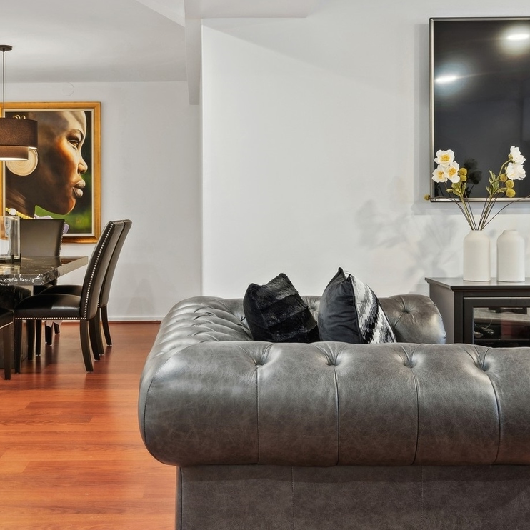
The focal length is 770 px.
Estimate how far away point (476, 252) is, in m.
3.873
